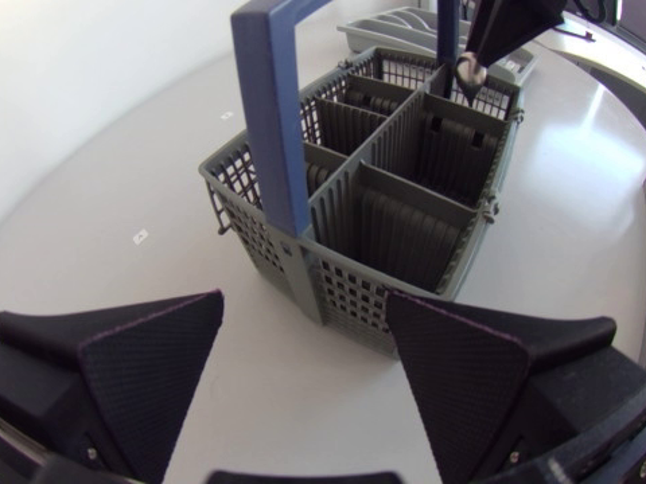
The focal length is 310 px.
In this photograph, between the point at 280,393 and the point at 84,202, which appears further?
the point at 84,202

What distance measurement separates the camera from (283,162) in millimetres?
99

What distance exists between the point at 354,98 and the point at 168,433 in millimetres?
254

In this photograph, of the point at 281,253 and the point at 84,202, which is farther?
the point at 84,202

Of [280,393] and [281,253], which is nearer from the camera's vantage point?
[281,253]

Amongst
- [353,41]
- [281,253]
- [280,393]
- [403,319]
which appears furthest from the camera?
[353,41]

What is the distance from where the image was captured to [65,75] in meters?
0.357

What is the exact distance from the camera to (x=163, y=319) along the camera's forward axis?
0.067 meters

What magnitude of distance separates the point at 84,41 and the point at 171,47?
20.5 centimetres

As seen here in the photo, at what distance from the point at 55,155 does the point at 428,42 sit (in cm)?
77.4

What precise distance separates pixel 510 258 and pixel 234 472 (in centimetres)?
28.1

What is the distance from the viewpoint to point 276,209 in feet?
0.385

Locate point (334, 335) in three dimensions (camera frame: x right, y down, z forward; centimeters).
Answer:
(0.9, 7.0, 22.1)

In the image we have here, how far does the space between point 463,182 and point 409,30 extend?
0.437 metres

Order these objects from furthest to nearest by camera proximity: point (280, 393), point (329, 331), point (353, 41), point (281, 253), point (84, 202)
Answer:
point (353, 41) > point (84, 202) > point (329, 331) > point (280, 393) > point (281, 253)

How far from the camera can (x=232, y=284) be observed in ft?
0.833

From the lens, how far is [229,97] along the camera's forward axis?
18.08 inches

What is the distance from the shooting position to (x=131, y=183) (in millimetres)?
355

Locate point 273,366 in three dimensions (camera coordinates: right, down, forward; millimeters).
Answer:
(-35, 92, 210)

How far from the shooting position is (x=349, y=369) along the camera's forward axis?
0.671 ft

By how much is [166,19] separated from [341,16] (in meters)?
0.604

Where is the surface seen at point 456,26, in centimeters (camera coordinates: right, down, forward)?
(10.4, -15.8, 17.0)

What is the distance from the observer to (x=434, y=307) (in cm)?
7.7
